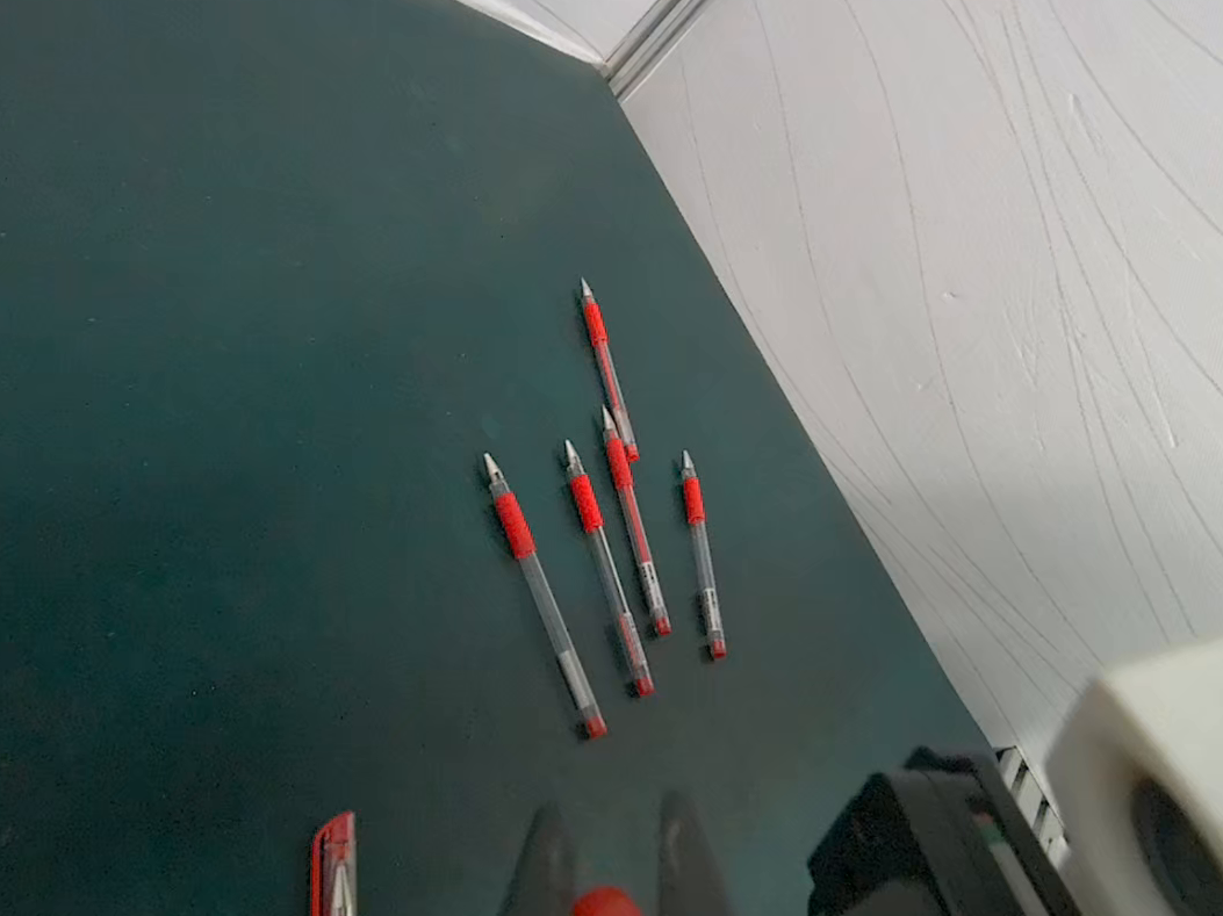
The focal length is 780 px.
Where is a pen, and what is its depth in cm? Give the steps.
Location: (577, 478)
Opposite edges: (567, 443), (646, 695)
Size in the image = sqrt((646 - 567)^2 + (695 - 443)^2) = 264 px
True size: about 13.2 cm
Depth = focal length * true size / size in the image = 780 * 13.2 / 264 = 39.0 cm
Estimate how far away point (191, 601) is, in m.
0.257
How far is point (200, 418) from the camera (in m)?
0.294
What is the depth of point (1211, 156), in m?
0.564
